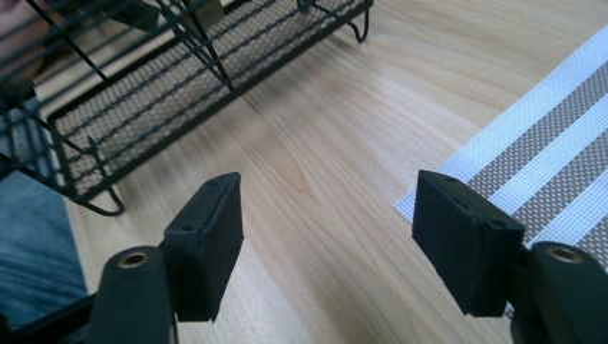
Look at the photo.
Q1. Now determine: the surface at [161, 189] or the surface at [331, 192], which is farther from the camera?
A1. surface at [161, 189]

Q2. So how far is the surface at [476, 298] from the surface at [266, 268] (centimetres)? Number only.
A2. 10

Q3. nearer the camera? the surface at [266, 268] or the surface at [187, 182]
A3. surface at [266, 268]

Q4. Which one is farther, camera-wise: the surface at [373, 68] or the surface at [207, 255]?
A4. surface at [373, 68]

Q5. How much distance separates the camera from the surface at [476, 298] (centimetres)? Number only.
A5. 7

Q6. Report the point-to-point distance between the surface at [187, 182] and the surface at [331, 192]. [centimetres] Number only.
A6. 9

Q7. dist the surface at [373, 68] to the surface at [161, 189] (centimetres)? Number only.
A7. 15

